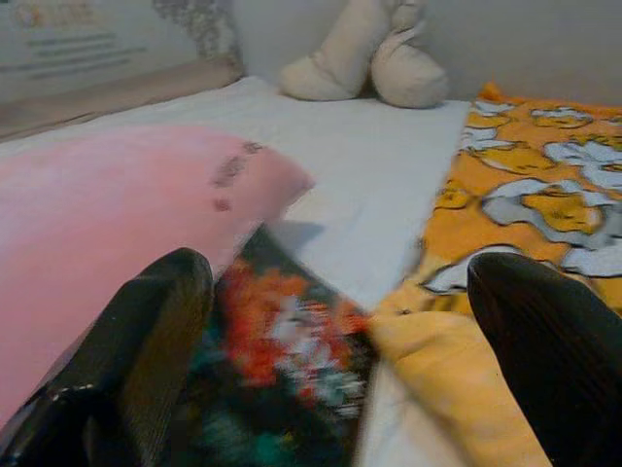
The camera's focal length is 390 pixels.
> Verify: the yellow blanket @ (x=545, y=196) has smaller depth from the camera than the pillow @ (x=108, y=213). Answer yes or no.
No.
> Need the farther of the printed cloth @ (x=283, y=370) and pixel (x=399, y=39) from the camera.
Pixel (x=399, y=39).
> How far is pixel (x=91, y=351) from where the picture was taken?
Approx. 6.1 centimeters.
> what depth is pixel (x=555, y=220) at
Approx. 48.3 centimeters.
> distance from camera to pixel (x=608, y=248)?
Approx. 43.3 centimeters.
